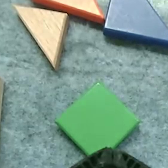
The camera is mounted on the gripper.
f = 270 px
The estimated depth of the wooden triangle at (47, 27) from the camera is 0.174 meters.
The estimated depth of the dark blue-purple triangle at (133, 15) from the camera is 0.169 meters.
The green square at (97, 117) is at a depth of 0.156 meters.
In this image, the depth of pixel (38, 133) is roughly 0.168 meters.
